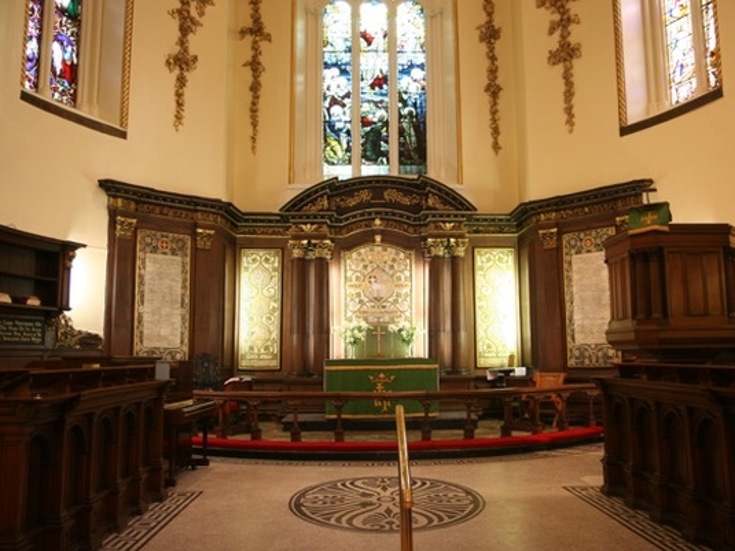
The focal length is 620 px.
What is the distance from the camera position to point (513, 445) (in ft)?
28.6

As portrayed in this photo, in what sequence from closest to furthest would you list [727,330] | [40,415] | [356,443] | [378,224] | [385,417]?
[40,415]
[727,330]
[356,443]
[385,417]
[378,224]

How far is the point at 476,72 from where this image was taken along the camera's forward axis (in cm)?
1519

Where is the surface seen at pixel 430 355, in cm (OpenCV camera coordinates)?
(139, 175, 1367)

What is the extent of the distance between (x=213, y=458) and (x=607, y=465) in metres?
5.29

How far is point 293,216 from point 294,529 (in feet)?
31.1

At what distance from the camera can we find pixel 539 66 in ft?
45.5

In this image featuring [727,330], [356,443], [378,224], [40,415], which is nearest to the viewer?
[40,415]

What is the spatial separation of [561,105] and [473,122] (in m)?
2.26

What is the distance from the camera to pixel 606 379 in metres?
6.50

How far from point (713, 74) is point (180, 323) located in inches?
442

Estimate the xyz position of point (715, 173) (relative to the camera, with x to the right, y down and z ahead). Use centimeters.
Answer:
(601, -176, 1064)

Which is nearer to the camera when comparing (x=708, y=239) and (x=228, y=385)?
(x=708, y=239)

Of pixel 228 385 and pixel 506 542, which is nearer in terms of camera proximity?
pixel 506 542

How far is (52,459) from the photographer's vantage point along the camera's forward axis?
14.5ft

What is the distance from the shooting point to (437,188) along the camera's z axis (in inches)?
547

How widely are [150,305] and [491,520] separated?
886cm

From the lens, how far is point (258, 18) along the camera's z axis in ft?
49.6

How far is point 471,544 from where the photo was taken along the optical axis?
464 centimetres

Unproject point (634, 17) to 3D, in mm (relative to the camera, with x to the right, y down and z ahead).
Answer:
(5636, -5462, 13010)

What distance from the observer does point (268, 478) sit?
728 cm

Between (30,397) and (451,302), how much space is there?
33.9 feet

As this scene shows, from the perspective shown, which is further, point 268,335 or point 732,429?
point 268,335
